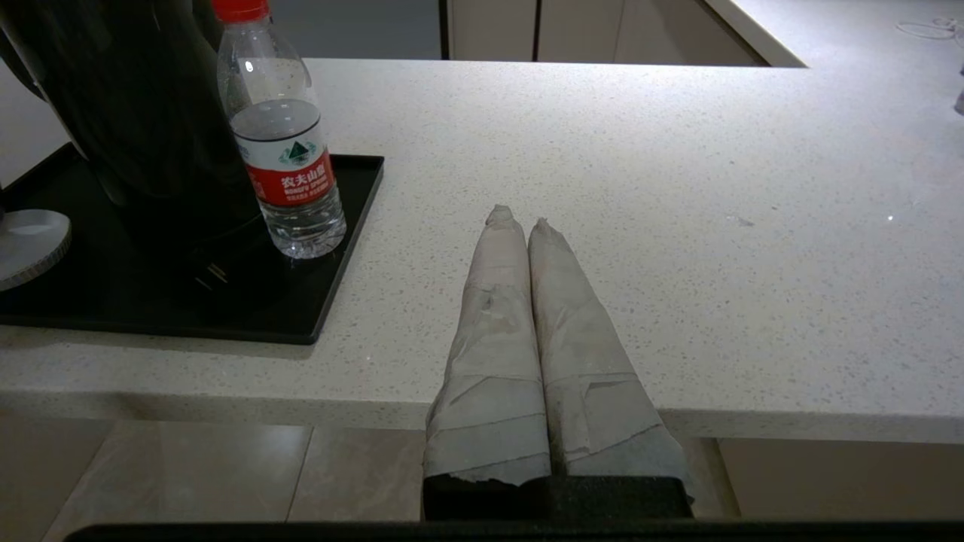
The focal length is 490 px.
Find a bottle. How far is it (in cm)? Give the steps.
Pixel: (269, 104)
Edges: (235, 136), (319, 113)
Span in the image = √((319 − 235)² + (136 − 113)²) = 87 px
Physical span ≈ 6.2 cm
Distance = focal length × physical span / span in the image = 490 × 6.2 / 87 = 34.9 cm
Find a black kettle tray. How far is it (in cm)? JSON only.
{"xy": [105, 290], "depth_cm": 39.3}
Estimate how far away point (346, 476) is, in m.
1.093
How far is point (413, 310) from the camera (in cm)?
39.0
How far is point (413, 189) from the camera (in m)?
0.503
